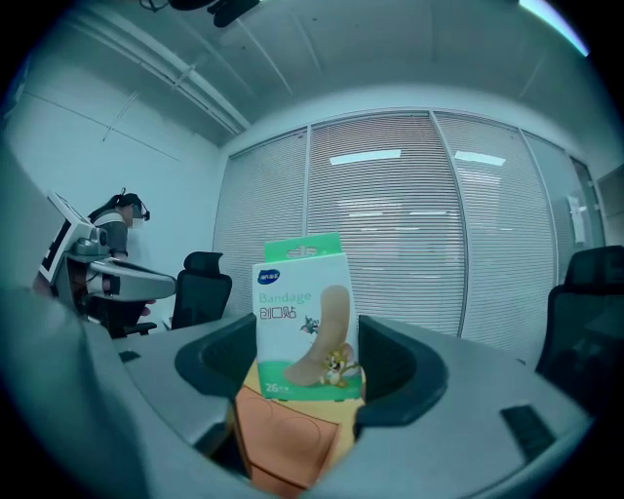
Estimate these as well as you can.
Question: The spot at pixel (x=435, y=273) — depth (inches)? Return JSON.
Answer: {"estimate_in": 29}

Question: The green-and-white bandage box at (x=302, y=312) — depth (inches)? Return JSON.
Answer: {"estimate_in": 3}

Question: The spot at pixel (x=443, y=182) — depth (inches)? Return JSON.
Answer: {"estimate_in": 30}

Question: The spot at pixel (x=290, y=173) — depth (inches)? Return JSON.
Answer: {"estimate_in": 47}

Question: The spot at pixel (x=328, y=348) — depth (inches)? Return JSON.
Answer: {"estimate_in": 3}

